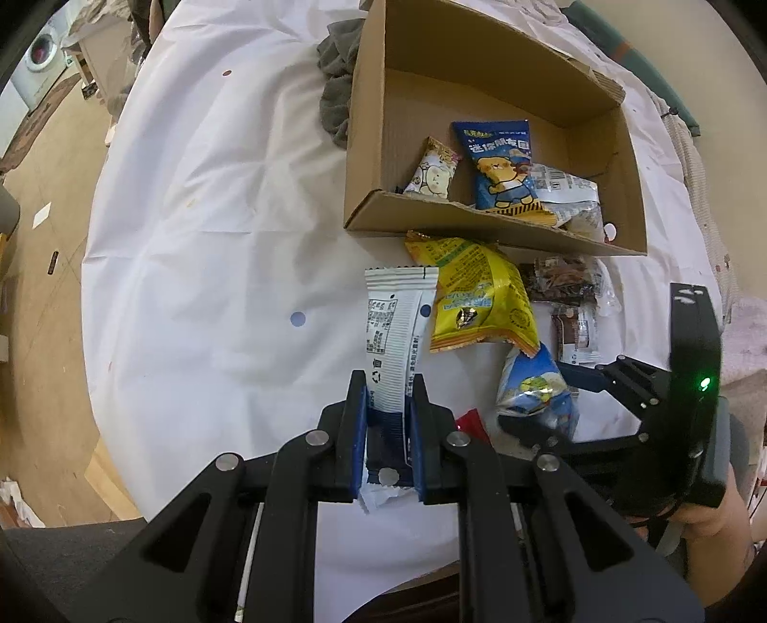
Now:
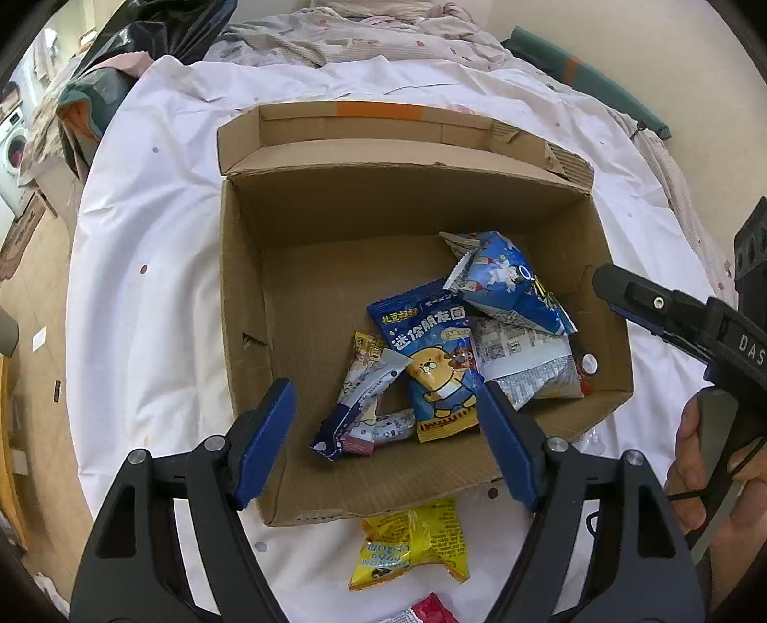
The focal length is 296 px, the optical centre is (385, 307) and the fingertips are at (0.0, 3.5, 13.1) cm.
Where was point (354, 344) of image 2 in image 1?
[432, 144]
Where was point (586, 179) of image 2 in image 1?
[620, 97]
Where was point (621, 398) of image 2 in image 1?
[636, 253]
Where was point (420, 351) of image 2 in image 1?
[490, 157]
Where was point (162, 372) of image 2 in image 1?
[232, 143]
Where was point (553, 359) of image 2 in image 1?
[586, 200]
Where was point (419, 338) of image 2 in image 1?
[491, 150]
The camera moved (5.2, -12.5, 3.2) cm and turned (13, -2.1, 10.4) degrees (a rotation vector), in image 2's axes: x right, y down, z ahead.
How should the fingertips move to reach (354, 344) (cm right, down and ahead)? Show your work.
Same point in image 1: (432, 144)
Lens distortion: too large to triangulate
Depth by eye ~ 23.0 cm
Right of the camera = (x - centre x) * depth / focal length = (354 - 385) * 23.0 / 296 = -2.4 cm
Down from the camera = (y - centre y) * depth / focal length = (344 - 307) * 23.0 / 296 = 2.9 cm
From the fingertips = (right, down, depth) - fingertips = (-2.4, 2.9, 23.0) - (0.0, 3.5, 13.1) = (-2.4, -0.6, 9.9) cm
Would closing now pinch that exact spot? no
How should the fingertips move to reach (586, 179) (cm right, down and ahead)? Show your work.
Same point in image 1: (620, 97)
Lens distortion: too large to triangulate
Depth by eye ~ 20.4 cm
Right of the camera ~ 18.3 cm
Down from the camera ~ -11.6 cm
From the fingertips = (right, down, depth) - fingertips = (18.3, -11.6, 20.4) - (0.0, 3.5, 13.1) = (18.3, -15.1, 7.3) cm
Would closing now pinch that exact spot? no
